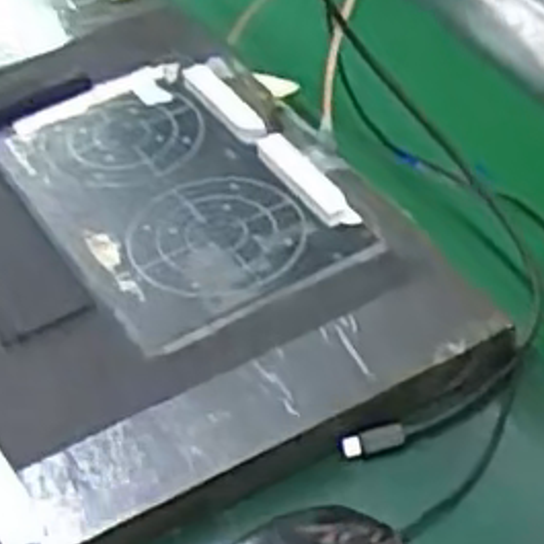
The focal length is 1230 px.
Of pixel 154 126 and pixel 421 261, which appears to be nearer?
pixel 421 261

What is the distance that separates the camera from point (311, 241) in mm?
617

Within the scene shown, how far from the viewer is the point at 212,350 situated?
57.2cm

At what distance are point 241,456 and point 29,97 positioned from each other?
281 mm

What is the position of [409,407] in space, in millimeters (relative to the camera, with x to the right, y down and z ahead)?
(63, 62, 559)

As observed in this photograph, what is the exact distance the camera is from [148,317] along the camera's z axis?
587 millimetres

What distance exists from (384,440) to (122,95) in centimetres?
26.9

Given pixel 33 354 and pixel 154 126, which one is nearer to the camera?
pixel 33 354

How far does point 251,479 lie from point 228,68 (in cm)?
27.6

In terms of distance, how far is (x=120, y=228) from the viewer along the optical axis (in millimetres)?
624

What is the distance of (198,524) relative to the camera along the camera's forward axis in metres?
0.527

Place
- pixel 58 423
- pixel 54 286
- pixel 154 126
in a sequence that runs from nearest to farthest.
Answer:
pixel 58 423 < pixel 54 286 < pixel 154 126

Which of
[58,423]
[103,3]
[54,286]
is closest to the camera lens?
[58,423]

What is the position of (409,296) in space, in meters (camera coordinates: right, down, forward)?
(0.065, 0.012, 0.585)

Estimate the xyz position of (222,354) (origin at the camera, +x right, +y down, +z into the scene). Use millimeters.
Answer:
(-23, 38, 569)

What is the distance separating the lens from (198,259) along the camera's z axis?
60.6 cm

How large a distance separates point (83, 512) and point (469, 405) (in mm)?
186

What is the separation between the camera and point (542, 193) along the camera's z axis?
2.317ft

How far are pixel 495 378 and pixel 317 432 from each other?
0.305 feet

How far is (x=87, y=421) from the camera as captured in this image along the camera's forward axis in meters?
0.543

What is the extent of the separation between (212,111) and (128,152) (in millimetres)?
55

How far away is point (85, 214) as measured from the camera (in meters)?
0.640

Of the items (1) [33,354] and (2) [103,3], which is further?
(2) [103,3]
